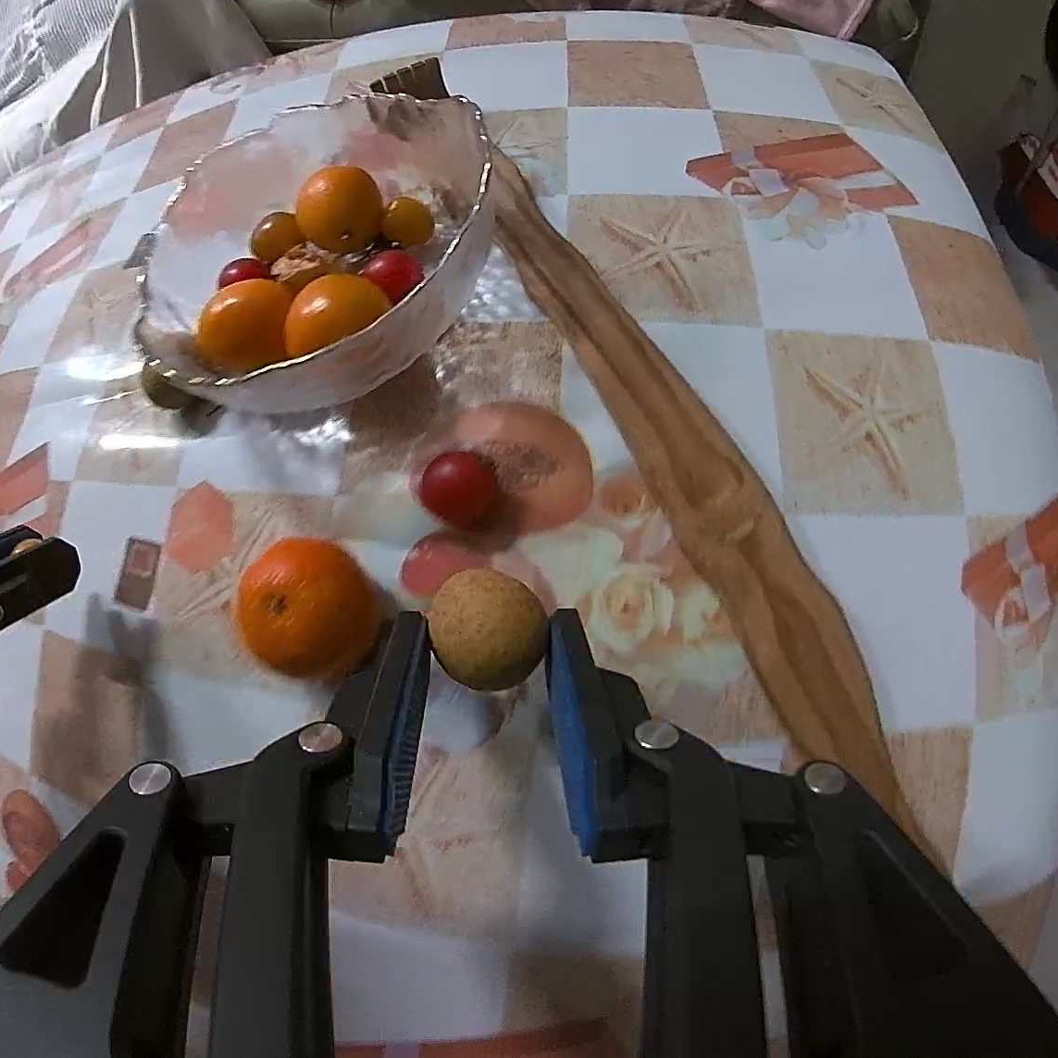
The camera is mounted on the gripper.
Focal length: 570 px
Using the tan longan as the anchor, which vertical direction in the image is the long wooden tray at pixel (683, 429)? Answer up or down.

up

Would a finger opening of 1cm be too small for the tan longan?

yes

in this photo, which way does the tan longan have to slide to end up at the long wooden tray at pixel (683, 429): right or left?

right

For the long wooden tray at pixel (683, 429) to reach the location of the red cherry tomato at pixel (458, 487), what distances along the camera's left/right, up/down and forward/back are needed? I need it in cm.

left by 6.0cm, down by 1.5cm and forward by 0.2cm

From what you can see, is the red cherry tomato at pixel (458, 487) narrow enough to fit between fingers opened to 1.1cm?

no

